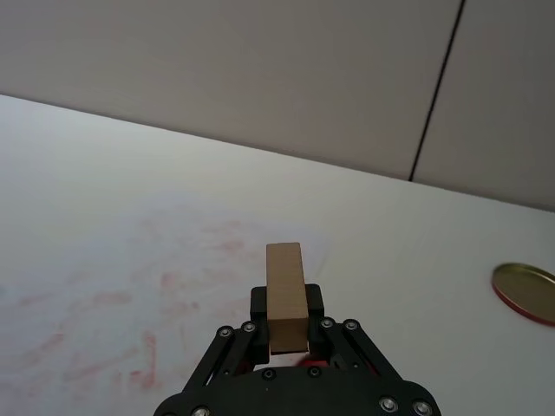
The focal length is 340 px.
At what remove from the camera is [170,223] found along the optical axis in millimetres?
344

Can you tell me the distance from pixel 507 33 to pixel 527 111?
8.3cm

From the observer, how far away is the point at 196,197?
0.38 m

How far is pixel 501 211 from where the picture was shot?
1.273ft

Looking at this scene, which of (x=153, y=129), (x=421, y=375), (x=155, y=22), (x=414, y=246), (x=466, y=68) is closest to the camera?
(x=421, y=375)

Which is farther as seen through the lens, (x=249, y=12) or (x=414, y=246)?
(x=249, y=12)

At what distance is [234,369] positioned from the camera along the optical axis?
126mm

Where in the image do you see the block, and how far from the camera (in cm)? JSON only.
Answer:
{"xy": [286, 290], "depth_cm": 16.2}

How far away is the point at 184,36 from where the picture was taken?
0.45 meters

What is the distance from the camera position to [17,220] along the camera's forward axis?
1.086 ft

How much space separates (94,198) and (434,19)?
1.322 feet

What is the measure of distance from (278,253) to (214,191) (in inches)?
9.14

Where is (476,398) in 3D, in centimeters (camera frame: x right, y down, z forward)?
(12.6, 12.0, 21.4)

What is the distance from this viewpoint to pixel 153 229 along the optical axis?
0.34m

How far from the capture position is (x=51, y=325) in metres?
0.24

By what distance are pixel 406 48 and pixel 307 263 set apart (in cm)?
25.5

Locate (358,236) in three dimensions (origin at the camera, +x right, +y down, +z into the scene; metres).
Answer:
(0.082, 0.028, 0.342)
